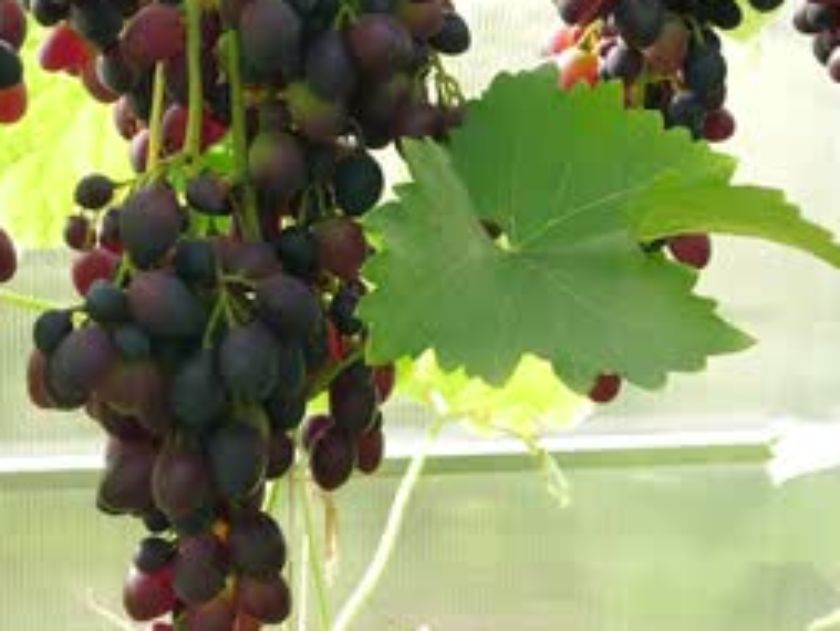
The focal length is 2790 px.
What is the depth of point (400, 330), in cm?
101.1
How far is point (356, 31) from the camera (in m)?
1.015
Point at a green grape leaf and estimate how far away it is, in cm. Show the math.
Location: (542, 244)
Edges: (376, 234), (692, 273)
Size in pixels = sqrt((692 - 376)**2 + (273 - 234)**2) = 318 px
Physical size ~ 11.9 cm
Depth = focal length * physical size / size in pixels = 2790 * 11.9 / 318 = 104.4 cm
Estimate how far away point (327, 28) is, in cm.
101.5
